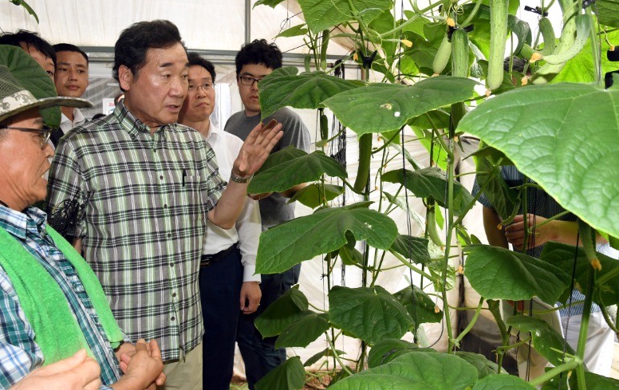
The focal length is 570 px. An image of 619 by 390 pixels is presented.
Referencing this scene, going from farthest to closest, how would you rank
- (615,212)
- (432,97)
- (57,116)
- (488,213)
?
(488,213) > (57,116) > (432,97) > (615,212)

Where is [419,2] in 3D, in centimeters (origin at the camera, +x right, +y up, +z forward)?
(39, 68, 198)

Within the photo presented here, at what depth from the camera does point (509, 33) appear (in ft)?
3.96

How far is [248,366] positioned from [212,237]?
96 centimetres

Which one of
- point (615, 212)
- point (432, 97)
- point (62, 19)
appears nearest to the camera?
point (615, 212)

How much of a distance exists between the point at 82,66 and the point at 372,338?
7.01ft

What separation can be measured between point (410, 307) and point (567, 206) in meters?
0.97

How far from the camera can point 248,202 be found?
7.96 feet

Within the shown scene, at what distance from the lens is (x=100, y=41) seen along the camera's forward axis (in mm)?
3460

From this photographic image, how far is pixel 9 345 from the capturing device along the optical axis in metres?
0.96

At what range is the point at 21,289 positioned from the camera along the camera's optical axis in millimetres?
1037

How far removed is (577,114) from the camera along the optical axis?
46 centimetres

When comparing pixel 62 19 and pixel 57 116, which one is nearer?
pixel 57 116

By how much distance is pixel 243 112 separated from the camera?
2990 millimetres

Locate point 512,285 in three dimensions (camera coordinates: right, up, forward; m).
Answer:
(0.30, -0.14, 0.84)

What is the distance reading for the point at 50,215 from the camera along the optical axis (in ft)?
5.41

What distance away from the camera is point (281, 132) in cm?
173

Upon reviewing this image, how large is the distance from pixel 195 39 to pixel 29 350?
2896 millimetres

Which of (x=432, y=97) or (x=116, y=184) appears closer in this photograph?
(x=432, y=97)

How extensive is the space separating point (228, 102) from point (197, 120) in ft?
3.89

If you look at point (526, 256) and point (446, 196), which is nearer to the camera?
point (526, 256)

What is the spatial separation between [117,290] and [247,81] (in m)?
1.28

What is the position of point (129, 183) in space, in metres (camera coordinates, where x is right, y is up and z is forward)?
(-0.55, 0.04, 1.77)
